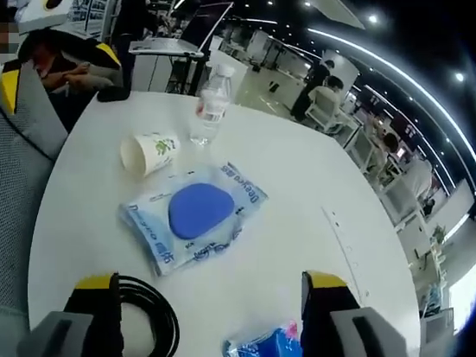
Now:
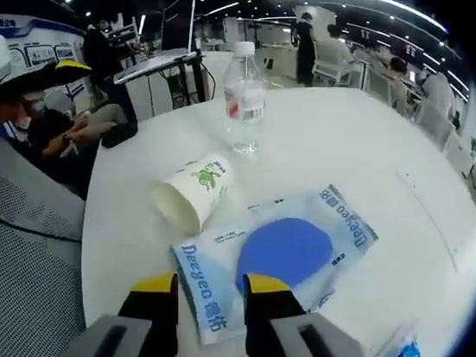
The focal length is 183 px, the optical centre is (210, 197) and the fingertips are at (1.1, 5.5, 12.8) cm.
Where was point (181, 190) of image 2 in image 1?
[143, 147]
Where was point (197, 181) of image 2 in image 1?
[154, 146]
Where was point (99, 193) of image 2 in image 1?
[82, 131]
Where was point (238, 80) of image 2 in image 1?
[209, 90]
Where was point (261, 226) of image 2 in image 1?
[184, 186]
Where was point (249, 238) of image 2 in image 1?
[177, 192]
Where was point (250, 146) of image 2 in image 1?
[203, 140]
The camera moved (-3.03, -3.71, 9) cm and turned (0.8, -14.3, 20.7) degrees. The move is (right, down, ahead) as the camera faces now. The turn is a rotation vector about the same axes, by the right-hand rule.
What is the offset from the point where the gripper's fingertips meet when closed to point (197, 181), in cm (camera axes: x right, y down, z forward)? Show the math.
Same point in image 1: (154, 146)
Lens distortion: too large to triangulate
Depth by eye ≈ 17.7 cm
Right of the camera = (x - centre x) × depth / focal length = (197 - 210) × 17.7 / 183 = -1.3 cm
Down from the camera = (y - centre y) × depth / focal length = (181 - 197) × 17.7 / 183 = -1.5 cm
From the fingertips = (right, down, depth) - fingertips = (-1.3, -1.5, 17.7) - (1.1, 5.5, 12.8) = (-2.4, -7.0, 4.9) cm
Between the fingers? no
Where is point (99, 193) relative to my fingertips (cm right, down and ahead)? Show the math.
Same point in image 1: (82, 131)
Lens distortion: too large to triangulate
Depth by eye ≈ 28.1 cm
Right of the camera ≈ -19.6 cm
Down from the camera ≈ -0.7 cm
From the fingertips = (right, down, depth) - fingertips = (-19.6, -0.7, 28.1) - (1.1, 5.5, 12.8) = (-20.7, -6.2, 15.3) cm
Between the fingers? no
